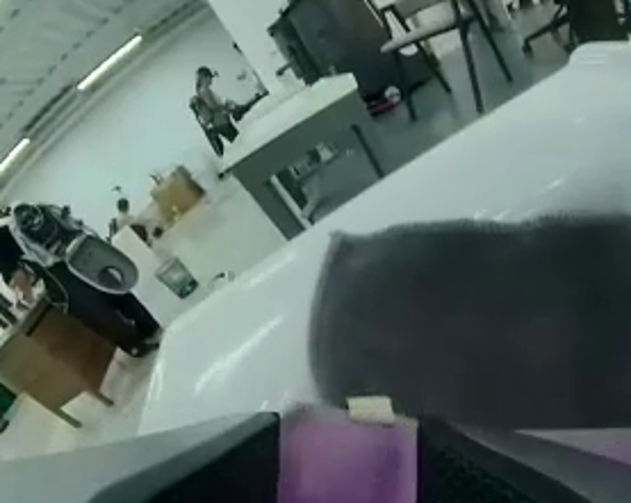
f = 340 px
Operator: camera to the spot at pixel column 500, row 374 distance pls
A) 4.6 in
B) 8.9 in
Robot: A) 4.6 in
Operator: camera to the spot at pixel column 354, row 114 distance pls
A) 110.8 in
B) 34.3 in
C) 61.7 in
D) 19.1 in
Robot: B) 34.3 in
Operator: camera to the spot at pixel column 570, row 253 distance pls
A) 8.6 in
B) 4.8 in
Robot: B) 4.8 in
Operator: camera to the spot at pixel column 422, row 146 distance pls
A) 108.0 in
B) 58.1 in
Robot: B) 58.1 in
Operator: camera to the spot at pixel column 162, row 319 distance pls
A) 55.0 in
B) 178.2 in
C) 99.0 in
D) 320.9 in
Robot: C) 99.0 in
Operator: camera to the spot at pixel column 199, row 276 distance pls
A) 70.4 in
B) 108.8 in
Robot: B) 108.8 in
